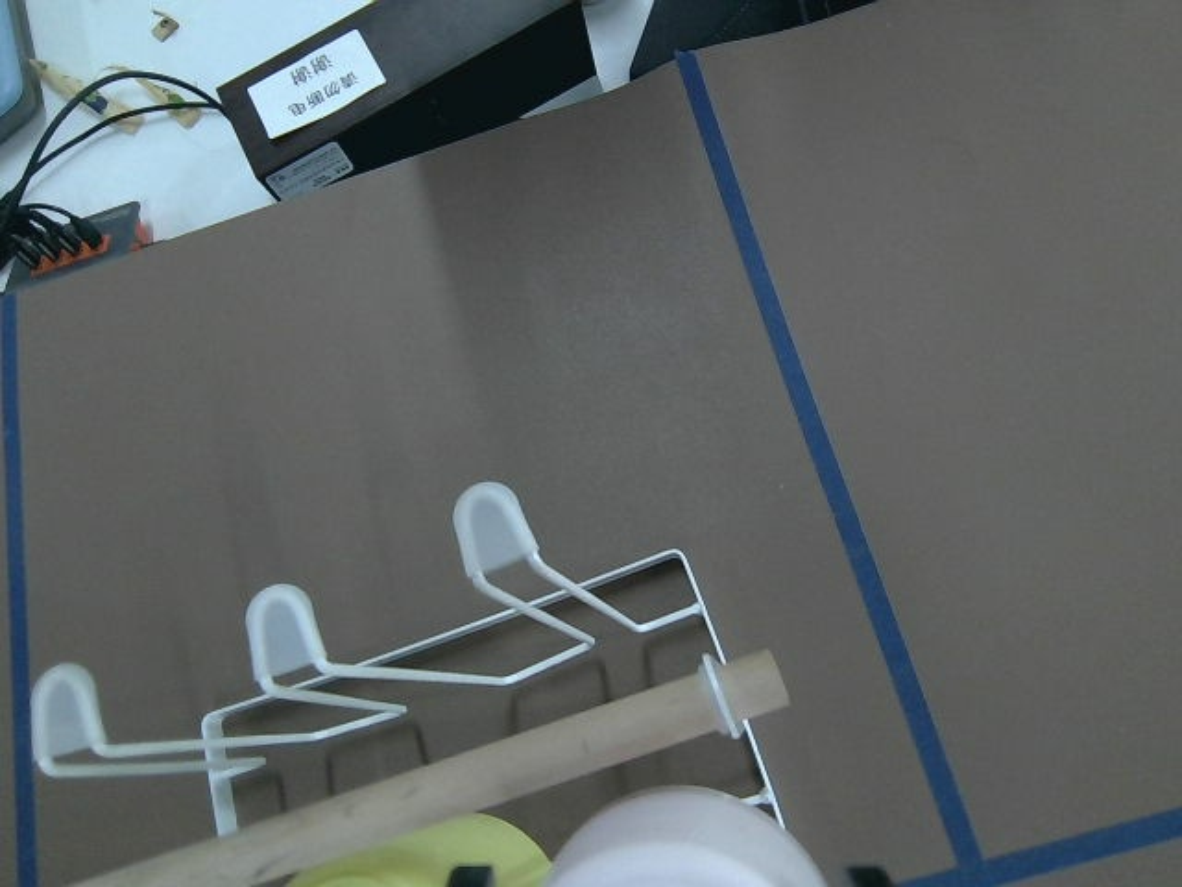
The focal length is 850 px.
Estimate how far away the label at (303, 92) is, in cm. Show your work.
Physical size ≈ 8.0 cm
Endpoints: (259, 117), (371, 56)
Size in the image = √((371 − 259)² + (117 − 56)²) = 128 px
Depth = focal length × physical size ÷ size in the image = 850 × 8.0 ÷ 128 = 53.1 cm
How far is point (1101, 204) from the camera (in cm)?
39.3
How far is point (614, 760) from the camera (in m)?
0.197
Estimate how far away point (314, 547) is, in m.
0.409
